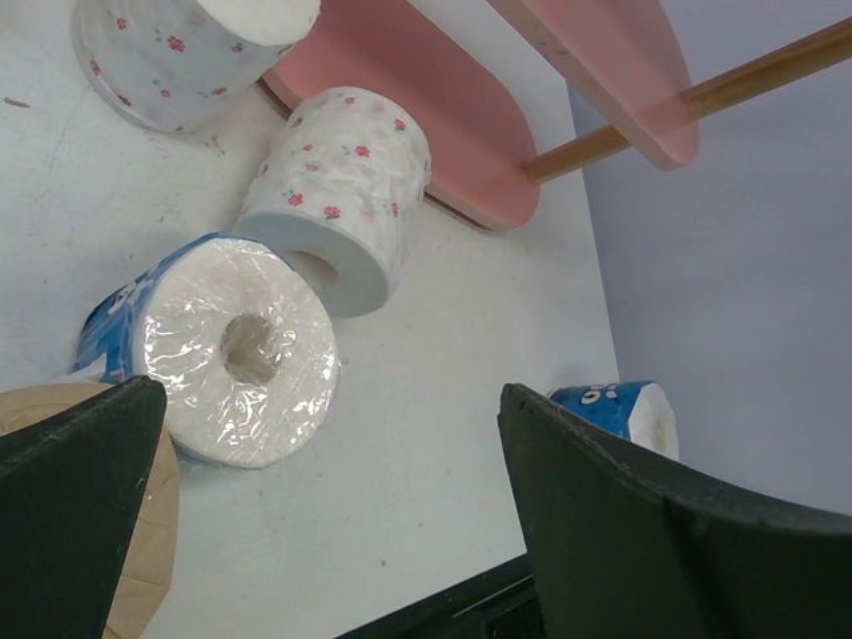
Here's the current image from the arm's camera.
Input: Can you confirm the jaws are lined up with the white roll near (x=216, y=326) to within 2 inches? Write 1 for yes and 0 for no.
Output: 0
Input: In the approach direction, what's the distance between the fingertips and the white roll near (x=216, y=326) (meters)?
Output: About 0.084 meters
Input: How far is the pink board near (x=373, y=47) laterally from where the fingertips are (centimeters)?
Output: 2.2 centimeters right
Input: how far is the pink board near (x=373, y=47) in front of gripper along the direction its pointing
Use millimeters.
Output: About 425 millimeters
